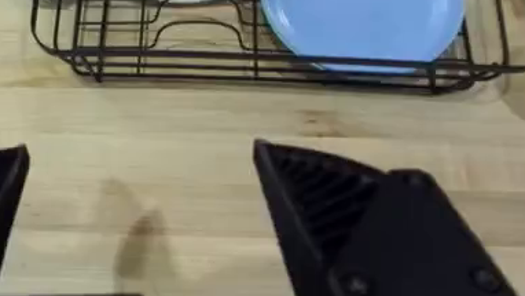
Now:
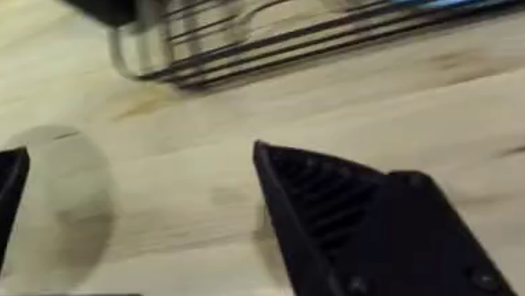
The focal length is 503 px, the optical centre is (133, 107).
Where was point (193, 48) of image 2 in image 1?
[102, 39]
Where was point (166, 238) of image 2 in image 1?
[27, 215]
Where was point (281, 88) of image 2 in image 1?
[172, 100]
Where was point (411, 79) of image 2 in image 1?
[282, 123]
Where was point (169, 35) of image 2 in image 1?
[83, 19]
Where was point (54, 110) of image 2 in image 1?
out of view
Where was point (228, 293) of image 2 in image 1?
[76, 279]
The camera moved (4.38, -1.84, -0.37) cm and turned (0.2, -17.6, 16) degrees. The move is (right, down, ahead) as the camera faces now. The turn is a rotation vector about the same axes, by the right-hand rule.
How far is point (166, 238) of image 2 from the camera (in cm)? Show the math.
Match in image 1: (27, 215)
Lens distortion: small
Corrected for the turn = (27, 215) rotated by (-0.2, 17.6, -16) degrees = (215, 219)
Shift in x = 215 - 166 = 49 px
Pixels from centre = 215 - 133 = 82 px
Depth = (focal length × move right - pixels from centre × move ahead) / shift = (503 × 4.38 - 82 × (-0.37)) / 49 = (2203.14 - (-30.34)) / 49 = 2233.48 / 49 = 45.6 cm
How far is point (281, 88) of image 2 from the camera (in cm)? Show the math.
Match in image 1: (172, 100)
Lens distortion: small
Corrected for the turn = (172, 100) rotated by (-0.2, 17.6, -16) degrees = (331, 67)
Shift in x = 331 - 281 = 50 px
Pixels from centre = 331 - 133 = 198 px
Depth = (focal length × move right - pixels from centre × move ahead) / shift = (503 × 4.38 - 198 × (-0.37)) / 50 = (2203.14 - (-73.26)) / 50 = 2276.4 / 50 = 45.5 cm
